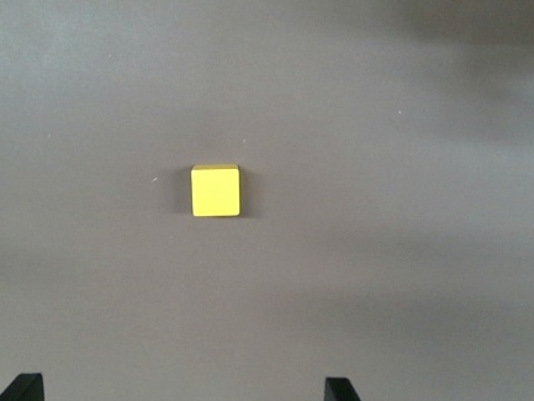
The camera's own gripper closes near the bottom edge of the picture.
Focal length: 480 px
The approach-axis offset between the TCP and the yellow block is 34.6 cm.
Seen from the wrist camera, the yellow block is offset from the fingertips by 0.9 cm right.
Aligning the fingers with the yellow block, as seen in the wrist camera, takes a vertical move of 5.5 cm up.
